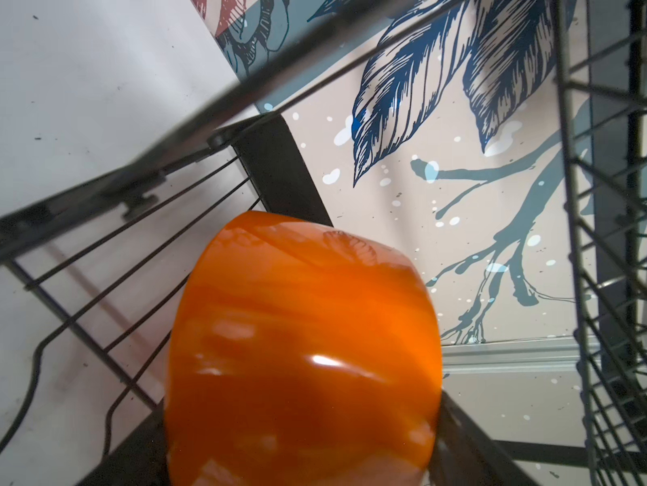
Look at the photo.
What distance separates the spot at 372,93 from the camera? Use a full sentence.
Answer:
The depth of the spot at 372,93 is 31.7 centimeters.
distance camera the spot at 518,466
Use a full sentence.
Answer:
The camera sees the spot at 518,466 at a depth of 6.4 centimeters.
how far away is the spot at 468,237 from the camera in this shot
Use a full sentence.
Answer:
The spot at 468,237 has a depth from the camera of 42.7 centimeters.
